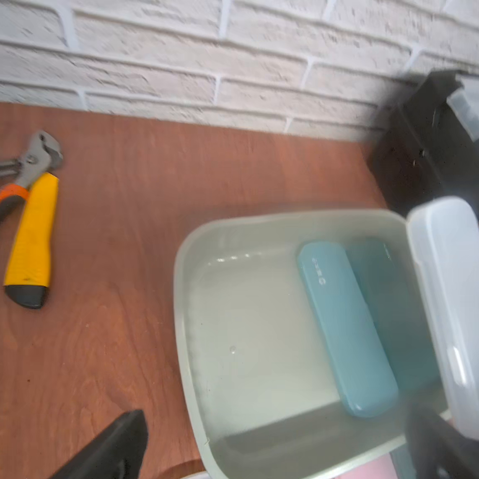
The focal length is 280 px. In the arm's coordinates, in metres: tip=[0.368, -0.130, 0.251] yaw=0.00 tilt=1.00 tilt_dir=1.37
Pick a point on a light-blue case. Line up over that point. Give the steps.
Light-blue case: at (344, 322)
Where the gripper would land: (212, 420)
Gap right in the picture ≈ 0.155 m
Gap up in the picture ≈ 0.105 m
Picture right, in the arm's axes = (cos(yaw), sin(yaw)) = (cos(0.00), sin(0.00)) = (1.000, 0.000)
Picture up, in the arm's axes = (-sin(yaw), cos(yaw)) = (0.000, 1.000)
Move = gap right * picture right + gap up * picture up = 0.155 * (1.000, 0.000) + 0.105 * (0.000, 1.000) = (0.155, 0.105) m
New position = tip + move = (0.368, -0.130) + (0.155, 0.105) = (0.523, -0.025) m
Distance to move = sqrt(0.155^2 + 0.105^2) = 0.187 m
Lined up already (within 0.02 m)? 0.187 >= 0.02, so no
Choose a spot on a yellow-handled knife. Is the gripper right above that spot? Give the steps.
Yellow-handled knife: at (31, 236)
Where the gripper would land: (212, 420)
Gap right in the picture ≈ -0.210 m
Gap up in the picture ≈ 0.162 m
Picture right, in the arm's axes = (cos(yaw), sin(yaw)) = (cos(0.00), sin(0.00)) = (1.000, 0.000)
Picture up, in the arm's axes = (-sin(yaw), cos(yaw)) = (0.000, 1.000)
Move = gap right * picture right + gap up * picture up = -0.210 * (1.000, 0.000) + 0.162 * (0.000, 1.000) = (-0.210, 0.162) m
New position = tip + move = (0.368, -0.130) + (-0.210, 0.162) = (0.158, 0.032) m
Distance to move = sqrt((-0.210)^2 + 0.162^2) = 0.265 m
Lined up (within 0.02 m)? 0.265 >= 0.02, so no
